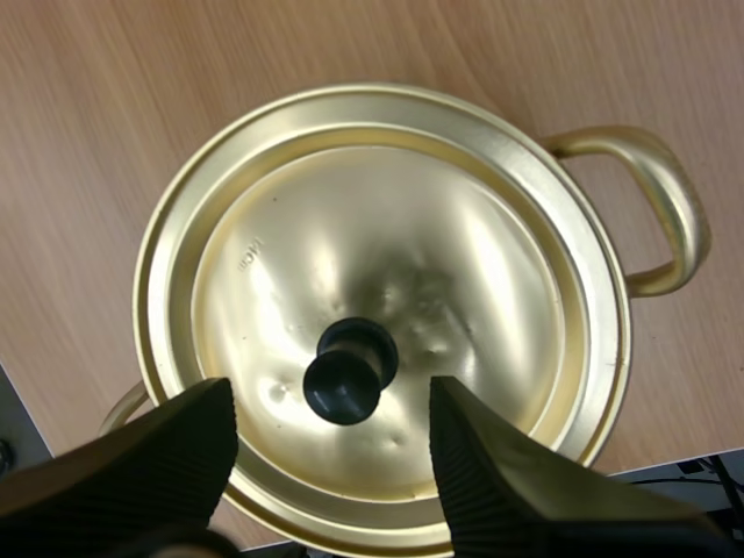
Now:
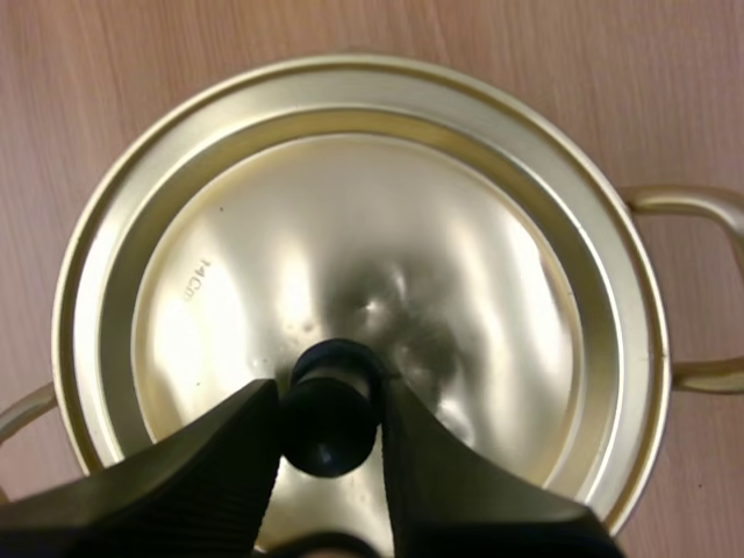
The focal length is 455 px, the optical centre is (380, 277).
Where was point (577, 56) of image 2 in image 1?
[572, 24]
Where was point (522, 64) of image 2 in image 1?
[526, 42]
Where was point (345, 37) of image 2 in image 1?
[378, 53]
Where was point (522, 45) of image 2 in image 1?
[524, 26]
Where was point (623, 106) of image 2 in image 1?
[621, 57]
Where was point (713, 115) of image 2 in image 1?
[707, 46]
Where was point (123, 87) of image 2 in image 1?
[217, 130]
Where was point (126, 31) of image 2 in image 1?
[212, 88]
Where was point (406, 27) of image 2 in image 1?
[424, 34]
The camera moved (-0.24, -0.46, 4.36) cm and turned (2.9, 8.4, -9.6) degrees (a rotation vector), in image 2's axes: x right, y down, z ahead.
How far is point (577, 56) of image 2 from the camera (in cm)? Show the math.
In image 1: (572, 24)
Lens distortion: small
With the camera's turn undone = (572, 24) rotated by (-2.9, -8.4, 9.6) degrees = (528, 93)
Disparity in x = 528 - 577 = -49 px
Pixels from centre = 528 - 380 = 148 px
Depth = (focal length × move right - pixels from centre × move ahead) / disparity = (455 × (-0.24) - 148 × 4.36) / (-49) = (-109.2 - 645.28) / (-49) = -754.48 / (-49) = 15.4 cm
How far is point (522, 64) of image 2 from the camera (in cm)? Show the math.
In image 1: (526, 42)
Lens distortion: small
With the camera's turn undone = (526, 42) rotated by (-2.9, -8.4, 9.6) degrees = (486, 99)
Disparity in x = 486 - 522 = -36 px
Pixels from centre = 486 - 380 = 106 px
Depth = (focal length × move right - pixels from centre × move ahead) / disparity = (455 × (-0.24) - 106 × 4.36) / (-36) = (-109.2 - 462.16) / (-36) = -571.36 / (-36) = 15.9 cm
